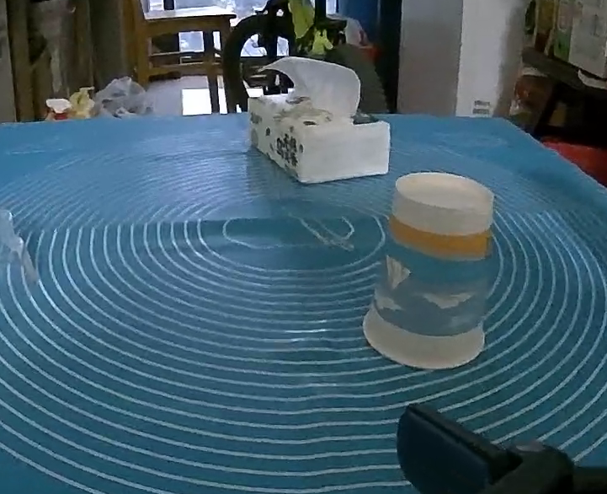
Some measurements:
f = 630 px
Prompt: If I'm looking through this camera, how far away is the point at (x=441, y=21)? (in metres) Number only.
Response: 1.633

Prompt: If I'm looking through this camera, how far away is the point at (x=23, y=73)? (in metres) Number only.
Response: 1.319

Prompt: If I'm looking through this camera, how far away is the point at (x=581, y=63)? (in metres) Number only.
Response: 1.112

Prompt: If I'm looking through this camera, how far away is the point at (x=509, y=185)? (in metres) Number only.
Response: 0.536

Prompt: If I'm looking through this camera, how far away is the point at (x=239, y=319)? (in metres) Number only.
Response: 0.328

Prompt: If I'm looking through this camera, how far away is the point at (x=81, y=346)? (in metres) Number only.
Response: 0.296

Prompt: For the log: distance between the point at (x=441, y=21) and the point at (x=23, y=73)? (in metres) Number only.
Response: 1.095

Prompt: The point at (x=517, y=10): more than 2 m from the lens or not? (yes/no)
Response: no

